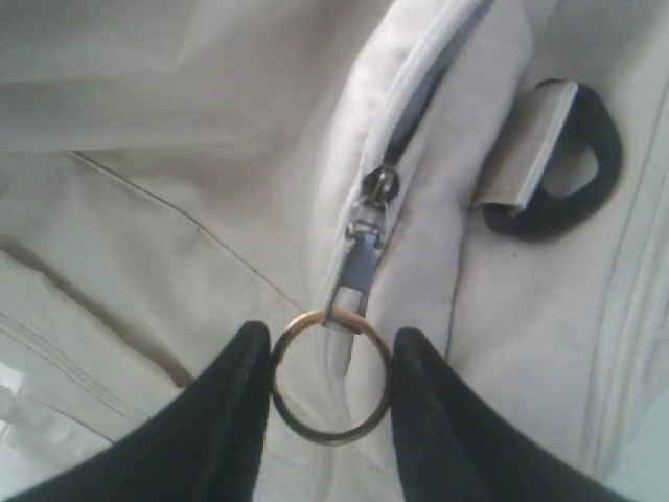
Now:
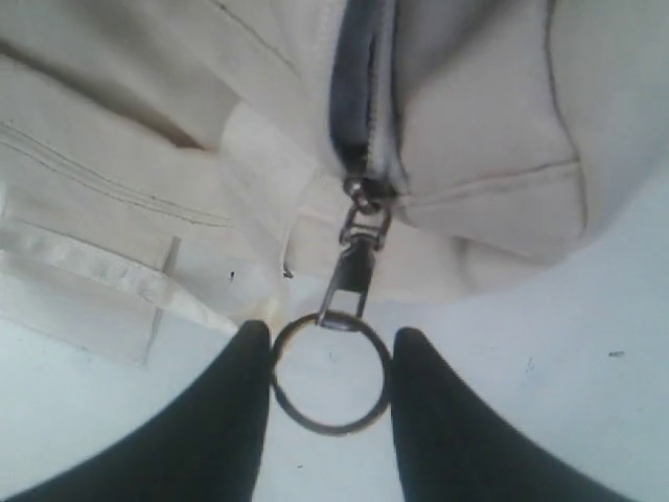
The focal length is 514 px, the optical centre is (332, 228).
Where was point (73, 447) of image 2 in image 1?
out of view
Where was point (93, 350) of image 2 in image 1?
out of view
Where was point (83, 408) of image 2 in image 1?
out of view
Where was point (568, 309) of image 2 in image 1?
out of view
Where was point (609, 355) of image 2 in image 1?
out of view
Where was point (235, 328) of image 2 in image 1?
out of view
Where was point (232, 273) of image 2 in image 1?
hidden
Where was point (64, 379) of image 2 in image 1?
out of view
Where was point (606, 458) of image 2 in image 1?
out of view
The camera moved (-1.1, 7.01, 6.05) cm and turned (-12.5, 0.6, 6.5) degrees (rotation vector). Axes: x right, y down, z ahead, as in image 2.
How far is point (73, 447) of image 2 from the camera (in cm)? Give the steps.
Match in image 1: out of view, so can't triangulate
Depth by eye ≈ 32.8 cm
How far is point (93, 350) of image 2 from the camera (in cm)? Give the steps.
Match in image 1: out of view, so can't triangulate
Depth by eye ≈ 32.0 cm
